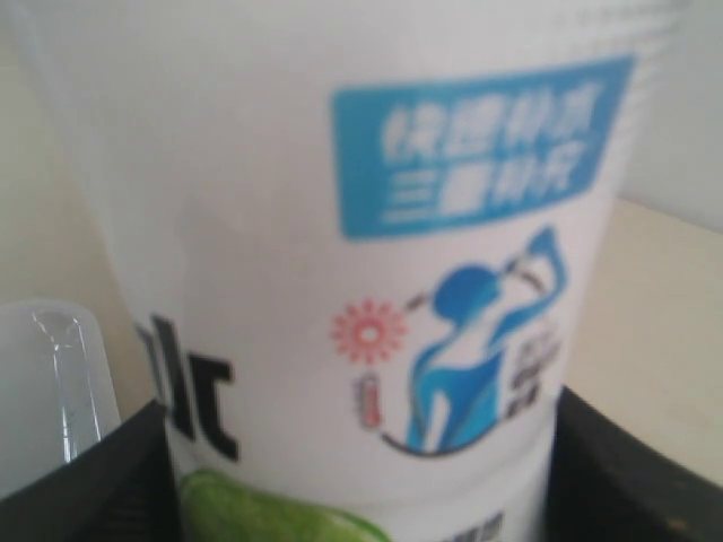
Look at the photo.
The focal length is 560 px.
Of pixel 67,274 and the tray at 58,385, which has the smaller depth?
[A] the tray at 58,385
[B] pixel 67,274
[A]
Of pixel 125,312 and pixel 80,252, which has the smaller depth?
[A] pixel 80,252
[B] pixel 125,312
[B]
Of pixel 712,296 and pixel 700,247, which has the smaller depth?
[A] pixel 712,296
[B] pixel 700,247
[A]
Of pixel 653,195 and pixel 714,107, which has the smaller depth?
[A] pixel 653,195
[B] pixel 714,107
[B]
Distance, pixel 80,252 to the tray at 58,385?
[A] 35 mm
[B] 96 mm
[C] 21 mm
[D] 58 mm
[B]
